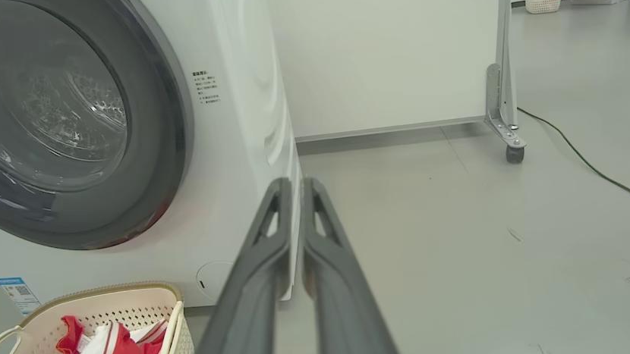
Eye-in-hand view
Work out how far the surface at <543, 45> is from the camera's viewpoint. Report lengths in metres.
1.853
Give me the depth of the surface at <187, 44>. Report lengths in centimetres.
44.2
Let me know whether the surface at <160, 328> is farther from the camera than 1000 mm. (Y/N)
N
